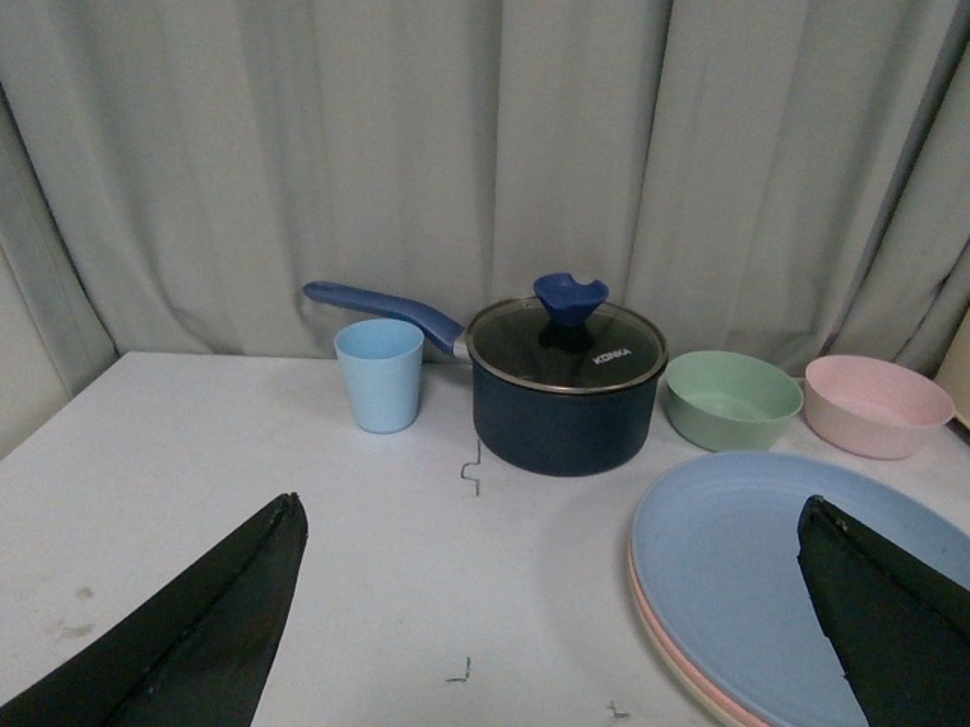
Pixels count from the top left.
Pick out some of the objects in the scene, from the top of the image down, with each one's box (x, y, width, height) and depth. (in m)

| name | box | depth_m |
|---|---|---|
| gray curtain | [0, 0, 970, 374] | 0.524 |
| dark blue saucepan | [303, 273, 365, 203] | 0.495 |
| light blue cup | [333, 318, 91, 115] | 0.561 |
| green bowl | [664, 351, 139, 100] | 0.598 |
| pink bowl | [805, 356, 150, 103] | 0.596 |
| pink plate | [627, 551, 143, 176] | 0.317 |

